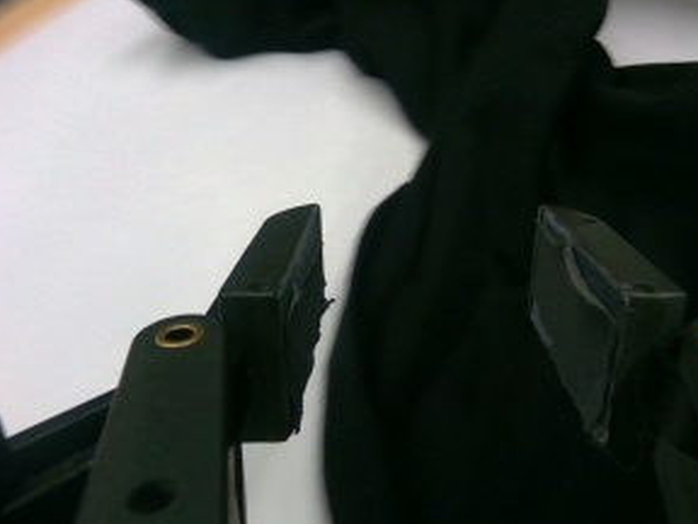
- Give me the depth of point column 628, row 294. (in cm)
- Point column 628, row 294 appears at a camera distance of 7.2 cm.
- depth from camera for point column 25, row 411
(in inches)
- Point column 25, row 411 lies at roughly 8.0 in from the camera.
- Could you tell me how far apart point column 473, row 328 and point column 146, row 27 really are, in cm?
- The straight-line distance between point column 473, row 328 and point column 146, row 27 is 31.9 cm.
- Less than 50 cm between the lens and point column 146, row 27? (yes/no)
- Yes
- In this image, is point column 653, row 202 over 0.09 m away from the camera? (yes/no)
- Yes
